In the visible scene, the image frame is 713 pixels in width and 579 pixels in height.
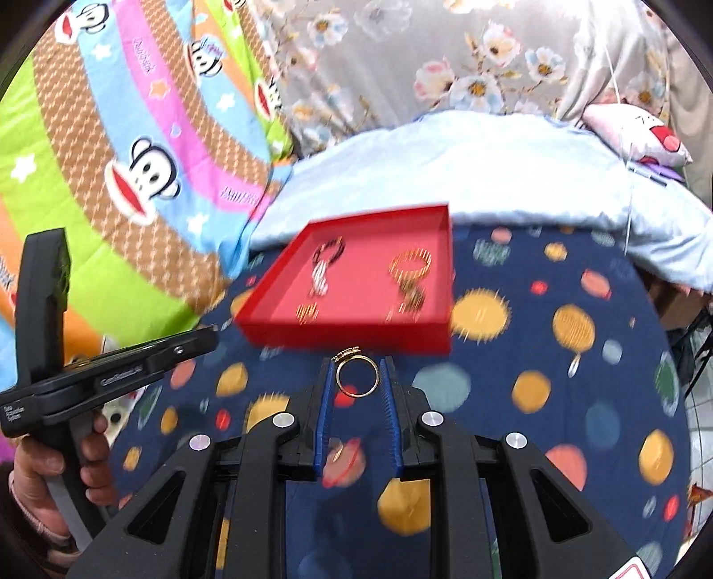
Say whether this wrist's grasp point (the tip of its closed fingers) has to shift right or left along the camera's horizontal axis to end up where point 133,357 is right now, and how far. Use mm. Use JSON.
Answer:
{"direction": "left", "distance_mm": 113}

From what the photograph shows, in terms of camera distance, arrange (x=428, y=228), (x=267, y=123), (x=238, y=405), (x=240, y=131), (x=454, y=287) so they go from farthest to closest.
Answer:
(x=267, y=123) > (x=240, y=131) > (x=428, y=228) > (x=454, y=287) > (x=238, y=405)

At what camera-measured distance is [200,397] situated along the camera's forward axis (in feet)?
0.935

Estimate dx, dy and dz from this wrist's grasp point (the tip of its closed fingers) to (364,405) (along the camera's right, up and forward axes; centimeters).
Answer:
(0.4, -5.6, 10.2)

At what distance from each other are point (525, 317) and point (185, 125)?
84.3 cm

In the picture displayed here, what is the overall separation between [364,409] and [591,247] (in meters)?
0.382

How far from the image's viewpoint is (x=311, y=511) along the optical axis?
0.167m

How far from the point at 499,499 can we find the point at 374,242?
412mm

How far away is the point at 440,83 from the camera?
790 mm

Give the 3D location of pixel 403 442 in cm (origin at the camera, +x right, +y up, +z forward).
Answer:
(1.3, -4.1, 7.1)

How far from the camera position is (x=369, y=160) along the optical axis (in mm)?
744

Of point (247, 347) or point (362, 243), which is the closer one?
point (247, 347)

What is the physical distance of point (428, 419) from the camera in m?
0.076

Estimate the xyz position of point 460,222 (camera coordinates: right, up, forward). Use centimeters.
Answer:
(15.8, 12.0, 39.5)

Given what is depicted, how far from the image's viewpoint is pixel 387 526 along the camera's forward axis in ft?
0.479

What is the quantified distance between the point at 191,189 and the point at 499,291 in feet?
2.217

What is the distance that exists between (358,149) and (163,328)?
2.759 feet

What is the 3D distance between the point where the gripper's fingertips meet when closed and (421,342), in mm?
122

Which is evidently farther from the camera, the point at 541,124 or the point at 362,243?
the point at 541,124

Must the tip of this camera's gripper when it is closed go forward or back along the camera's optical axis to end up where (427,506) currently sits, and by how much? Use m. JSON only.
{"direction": "forward", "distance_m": 0.021}

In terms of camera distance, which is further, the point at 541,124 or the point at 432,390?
the point at 541,124

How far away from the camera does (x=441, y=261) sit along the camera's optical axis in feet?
1.155

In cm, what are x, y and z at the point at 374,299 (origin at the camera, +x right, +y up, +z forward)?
(2.0, 0.1, 33.5)

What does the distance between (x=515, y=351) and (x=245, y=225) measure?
21.74 inches

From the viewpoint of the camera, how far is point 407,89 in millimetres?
846

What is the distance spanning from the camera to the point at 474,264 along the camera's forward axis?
33.1 cm

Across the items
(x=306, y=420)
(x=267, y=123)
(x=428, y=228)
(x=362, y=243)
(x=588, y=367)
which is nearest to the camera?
(x=306, y=420)
